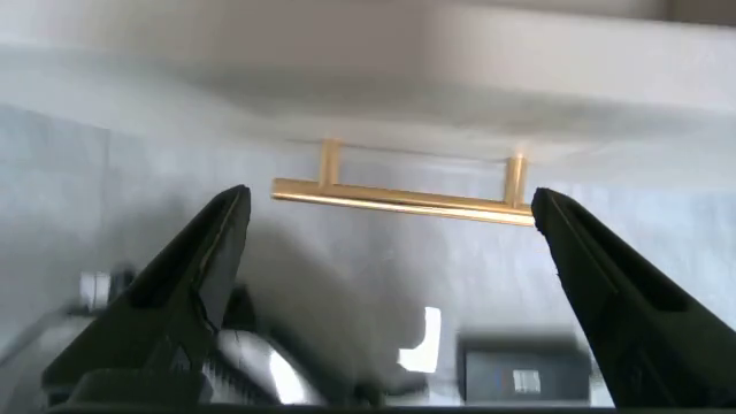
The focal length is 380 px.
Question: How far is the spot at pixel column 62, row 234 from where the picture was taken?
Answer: around 71.8 centimetres

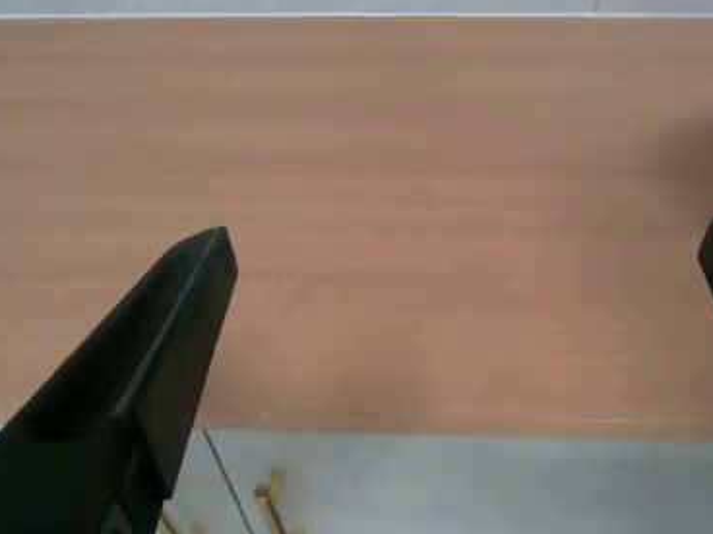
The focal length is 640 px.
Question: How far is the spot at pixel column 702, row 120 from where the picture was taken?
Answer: around 60.7 centimetres

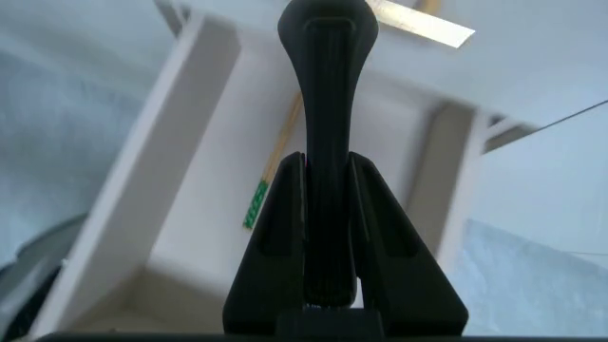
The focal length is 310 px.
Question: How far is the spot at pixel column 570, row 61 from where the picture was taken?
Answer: around 25.4 centimetres

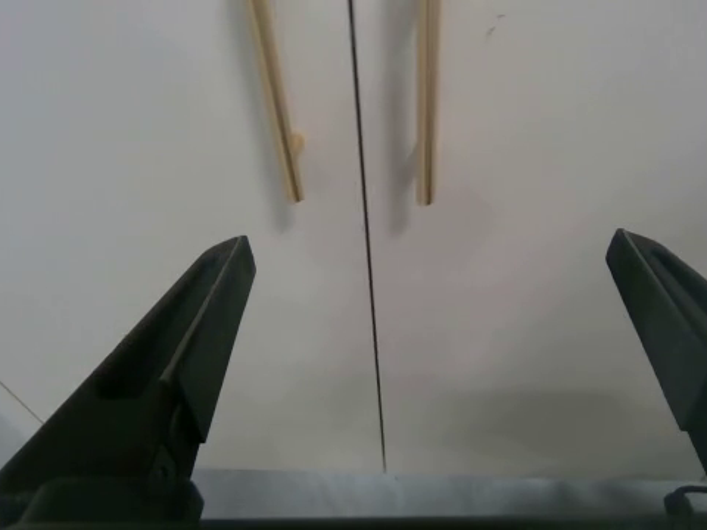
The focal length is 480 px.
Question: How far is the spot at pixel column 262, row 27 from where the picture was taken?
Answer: around 24.3 centimetres

